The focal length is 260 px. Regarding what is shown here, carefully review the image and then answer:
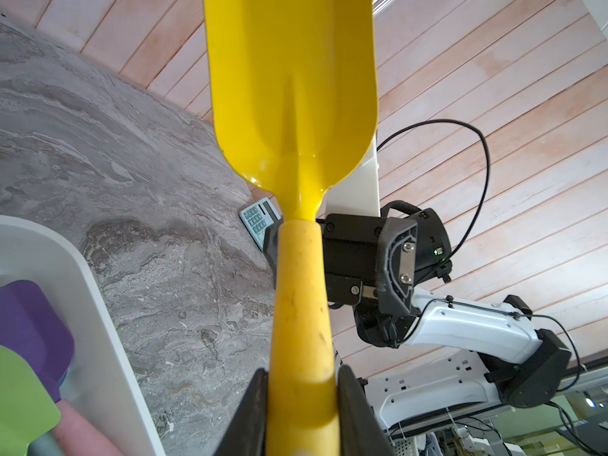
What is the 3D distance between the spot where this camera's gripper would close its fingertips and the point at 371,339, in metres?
0.237

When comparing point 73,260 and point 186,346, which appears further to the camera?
point 186,346

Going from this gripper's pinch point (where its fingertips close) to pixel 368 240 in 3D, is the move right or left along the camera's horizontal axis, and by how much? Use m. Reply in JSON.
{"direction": "right", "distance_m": 0.049}

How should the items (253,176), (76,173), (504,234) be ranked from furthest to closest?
(504,234) → (76,173) → (253,176)

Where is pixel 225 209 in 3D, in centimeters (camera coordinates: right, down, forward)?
(-18.5, -3.9, 60.7)

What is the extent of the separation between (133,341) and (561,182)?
35.18 inches

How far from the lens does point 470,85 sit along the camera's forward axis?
0.655 m

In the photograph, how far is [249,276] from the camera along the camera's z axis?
0.569 meters

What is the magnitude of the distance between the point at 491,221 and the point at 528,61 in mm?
364

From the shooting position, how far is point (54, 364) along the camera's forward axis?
0.700 ft

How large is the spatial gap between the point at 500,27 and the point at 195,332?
3.009ft

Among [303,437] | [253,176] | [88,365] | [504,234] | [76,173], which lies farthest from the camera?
[504,234]

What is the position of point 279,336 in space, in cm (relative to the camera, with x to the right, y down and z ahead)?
(-0.8, 3.1, 7.8)

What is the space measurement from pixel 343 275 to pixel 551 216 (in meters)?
0.695

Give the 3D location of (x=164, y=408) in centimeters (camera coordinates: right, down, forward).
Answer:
(-16.2, 19.7, 29.4)

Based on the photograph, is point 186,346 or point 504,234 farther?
point 504,234

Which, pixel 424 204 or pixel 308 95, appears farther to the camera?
pixel 424 204

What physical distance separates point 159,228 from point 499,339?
0.516 metres

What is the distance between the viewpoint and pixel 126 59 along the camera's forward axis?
50.6 centimetres

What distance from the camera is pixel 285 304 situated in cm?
8.3

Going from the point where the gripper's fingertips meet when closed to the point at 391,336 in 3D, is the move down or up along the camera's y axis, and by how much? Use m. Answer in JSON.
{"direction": "down", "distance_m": 0.068}

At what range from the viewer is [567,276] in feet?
1.976

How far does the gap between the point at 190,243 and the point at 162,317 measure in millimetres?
141

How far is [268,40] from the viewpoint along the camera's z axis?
0.114 meters

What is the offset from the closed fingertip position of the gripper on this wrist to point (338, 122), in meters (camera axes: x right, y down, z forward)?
(0.014, -0.096, 0.019)

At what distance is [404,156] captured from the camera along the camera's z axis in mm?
709

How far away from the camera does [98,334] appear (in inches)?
8.55
